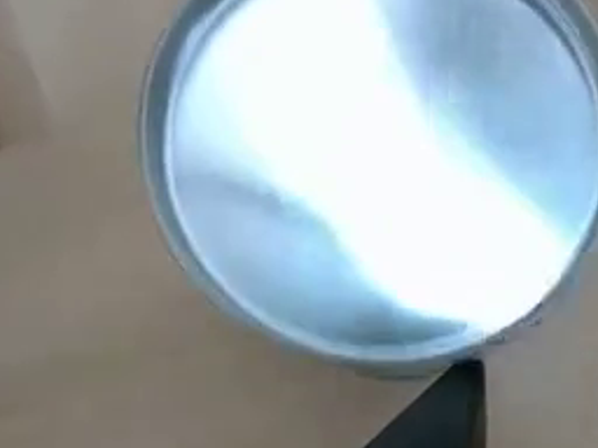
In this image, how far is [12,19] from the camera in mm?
280

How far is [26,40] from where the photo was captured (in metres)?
0.278

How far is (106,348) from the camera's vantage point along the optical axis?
20.6 centimetres

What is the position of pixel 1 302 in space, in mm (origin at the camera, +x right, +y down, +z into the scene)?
(-73, 20, 212)

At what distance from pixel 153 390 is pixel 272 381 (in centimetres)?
3.0

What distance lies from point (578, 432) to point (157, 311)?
0.113m

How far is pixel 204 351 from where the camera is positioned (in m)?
0.202

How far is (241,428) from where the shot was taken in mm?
196

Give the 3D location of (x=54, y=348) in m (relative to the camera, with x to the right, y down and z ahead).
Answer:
(-0.059, 0.032, 0.207)

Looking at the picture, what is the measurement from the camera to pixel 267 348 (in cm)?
20.0

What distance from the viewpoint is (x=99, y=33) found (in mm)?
275

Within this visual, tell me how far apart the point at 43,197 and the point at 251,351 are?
0.068 meters

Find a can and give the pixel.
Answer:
[381, 127]

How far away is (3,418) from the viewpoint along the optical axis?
0.205 m
